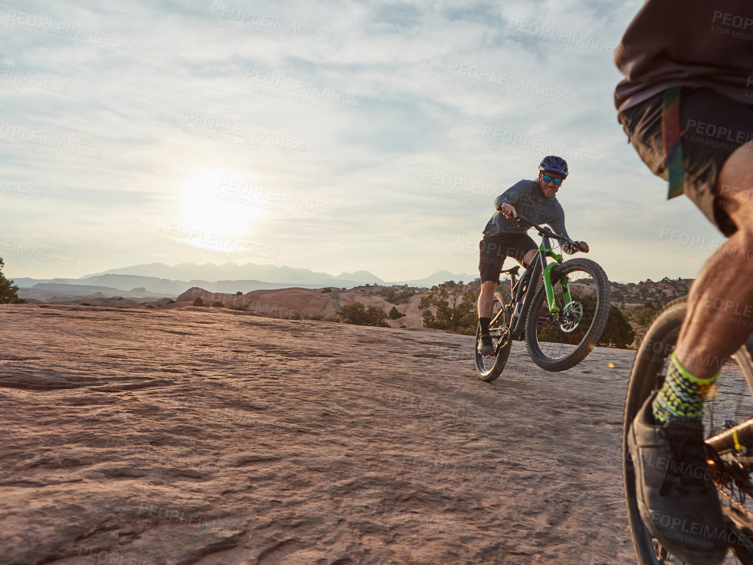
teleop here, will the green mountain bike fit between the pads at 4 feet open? yes
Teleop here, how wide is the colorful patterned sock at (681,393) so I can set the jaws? 0.3 feet
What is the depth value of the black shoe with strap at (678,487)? 3.2 feet
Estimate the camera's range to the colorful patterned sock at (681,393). 3.2 feet
